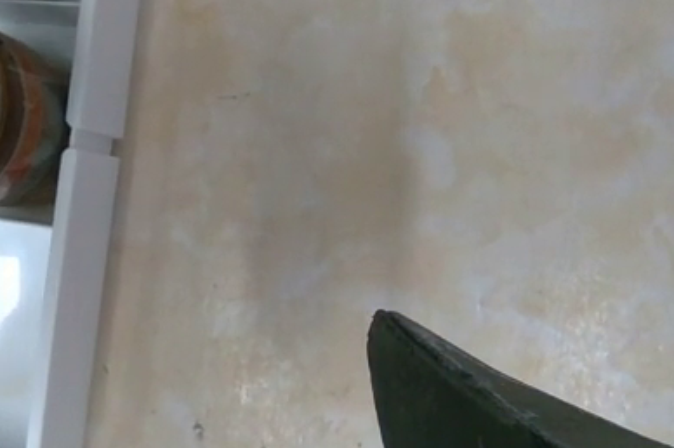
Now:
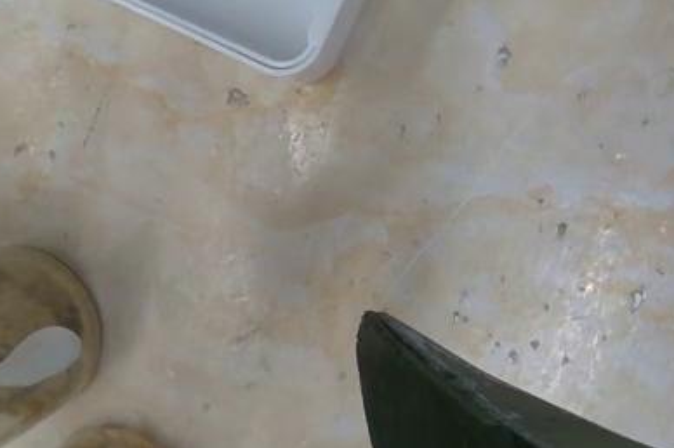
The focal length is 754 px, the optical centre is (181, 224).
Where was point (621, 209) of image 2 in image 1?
out of view
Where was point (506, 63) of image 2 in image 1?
[202, 435]
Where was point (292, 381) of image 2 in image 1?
out of view
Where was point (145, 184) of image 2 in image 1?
out of view
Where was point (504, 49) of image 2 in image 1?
[198, 425]
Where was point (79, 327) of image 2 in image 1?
out of view
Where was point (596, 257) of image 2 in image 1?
out of view
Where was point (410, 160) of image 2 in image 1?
out of view
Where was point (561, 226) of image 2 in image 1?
out of view
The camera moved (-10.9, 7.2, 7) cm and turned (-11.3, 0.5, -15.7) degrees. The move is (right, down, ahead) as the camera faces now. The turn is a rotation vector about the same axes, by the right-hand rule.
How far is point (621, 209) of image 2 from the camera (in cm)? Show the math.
Match in image 1: out of view, so can't triangulate
Estimated depth ≈ 22.6 cm
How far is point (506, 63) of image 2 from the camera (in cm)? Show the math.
Match in image 1: (202, 435)
Lens distortion: small
With the camera's turn undone = (202, 435) rotated by (11.3, -0.5, 15.7) degrees = (159, 280)
Shift in x = 159 - 506 = -347 px
Pixels from centre = 159 - 181 = -22 px
Depth = (focal length × move right - pixels from centre × move ahead) / shift = (754 × (-10.9) - (-22) × 7) / (-347) = (-8218.6 - (-154)) / (-347) = -8064.6 / (-347) = 23.2 cm
